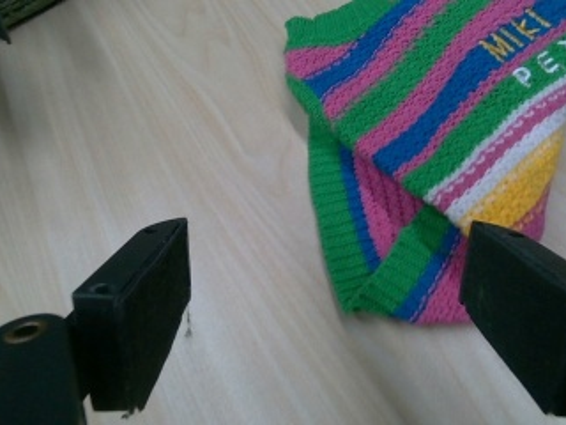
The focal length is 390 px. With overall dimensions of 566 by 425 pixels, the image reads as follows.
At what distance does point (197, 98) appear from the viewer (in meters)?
0.238

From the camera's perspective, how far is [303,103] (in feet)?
0.661

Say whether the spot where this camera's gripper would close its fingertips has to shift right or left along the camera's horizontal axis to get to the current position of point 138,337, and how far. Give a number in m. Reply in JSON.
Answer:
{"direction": "left", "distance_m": 0.036}

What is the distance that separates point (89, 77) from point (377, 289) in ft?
0.788

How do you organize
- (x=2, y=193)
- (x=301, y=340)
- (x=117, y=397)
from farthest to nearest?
(x=2, y=193) → (x=301, y=340) → (x=117, y=397)

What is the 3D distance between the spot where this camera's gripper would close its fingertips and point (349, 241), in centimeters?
7.1

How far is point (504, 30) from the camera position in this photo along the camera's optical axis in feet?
0.572

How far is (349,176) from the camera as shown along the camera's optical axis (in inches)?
7.60

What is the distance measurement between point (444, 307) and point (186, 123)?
173mm

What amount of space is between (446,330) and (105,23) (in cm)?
30.3

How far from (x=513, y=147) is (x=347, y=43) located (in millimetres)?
101

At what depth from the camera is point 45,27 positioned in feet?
0.983

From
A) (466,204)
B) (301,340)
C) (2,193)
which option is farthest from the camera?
(2,193)

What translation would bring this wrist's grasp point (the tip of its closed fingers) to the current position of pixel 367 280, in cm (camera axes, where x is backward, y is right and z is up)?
(-5.5, 2.6, -2.3)

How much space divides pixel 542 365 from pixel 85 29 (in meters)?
0.337

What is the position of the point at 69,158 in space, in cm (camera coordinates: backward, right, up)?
(-24.2, -13.4, 3.4)

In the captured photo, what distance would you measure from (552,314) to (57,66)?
0.324 m

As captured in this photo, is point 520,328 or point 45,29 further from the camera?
point 45,29

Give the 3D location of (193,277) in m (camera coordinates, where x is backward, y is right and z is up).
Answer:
(-0.193, -0.044, -0.032)

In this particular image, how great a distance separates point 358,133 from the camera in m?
0.182

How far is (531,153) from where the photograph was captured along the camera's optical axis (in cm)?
15.3

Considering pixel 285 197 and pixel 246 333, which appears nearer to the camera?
pixel 246 333

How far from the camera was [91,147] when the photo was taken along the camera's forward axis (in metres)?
0.242

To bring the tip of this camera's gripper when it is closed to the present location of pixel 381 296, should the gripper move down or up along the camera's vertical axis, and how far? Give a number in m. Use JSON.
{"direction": "down", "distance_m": 0.029}

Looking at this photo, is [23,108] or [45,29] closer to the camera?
[23,108]

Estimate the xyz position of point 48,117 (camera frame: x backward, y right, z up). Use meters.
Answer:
(-0.260, -0.158, 0.064)

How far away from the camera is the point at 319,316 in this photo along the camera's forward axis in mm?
173
